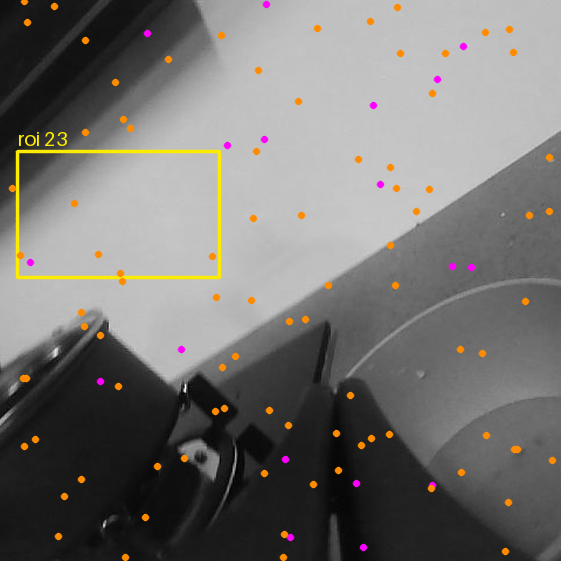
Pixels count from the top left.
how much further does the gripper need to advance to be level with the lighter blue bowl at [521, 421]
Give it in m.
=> 0.127 metres
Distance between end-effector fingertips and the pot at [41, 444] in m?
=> 0.277 metres
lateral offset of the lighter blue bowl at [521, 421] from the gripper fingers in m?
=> 0.086 metres to the right
